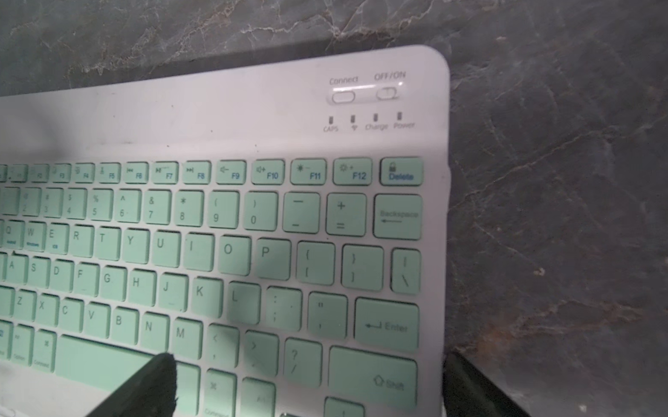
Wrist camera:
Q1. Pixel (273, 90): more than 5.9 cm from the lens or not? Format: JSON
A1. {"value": true}

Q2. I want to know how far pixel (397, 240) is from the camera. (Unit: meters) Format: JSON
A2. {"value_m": 0.098}

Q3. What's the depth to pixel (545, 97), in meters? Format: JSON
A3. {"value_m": 0.105}

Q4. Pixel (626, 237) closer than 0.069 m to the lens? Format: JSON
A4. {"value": false}

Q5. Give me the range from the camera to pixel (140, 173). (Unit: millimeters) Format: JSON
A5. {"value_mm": 122}

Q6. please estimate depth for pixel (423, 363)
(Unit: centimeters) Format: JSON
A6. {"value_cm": 9.3}

